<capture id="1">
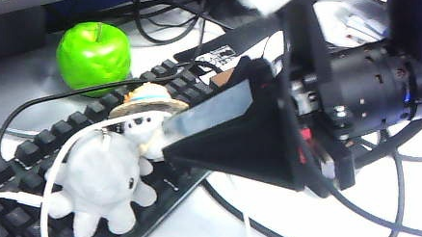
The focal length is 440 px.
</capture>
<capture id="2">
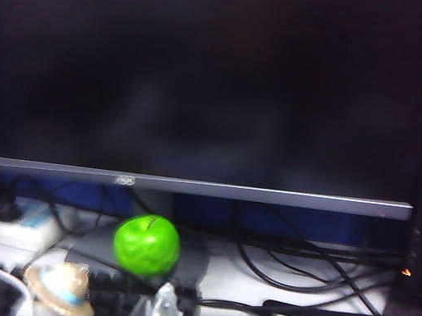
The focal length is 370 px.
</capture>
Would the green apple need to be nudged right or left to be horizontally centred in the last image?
right
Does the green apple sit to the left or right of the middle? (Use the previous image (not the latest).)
left
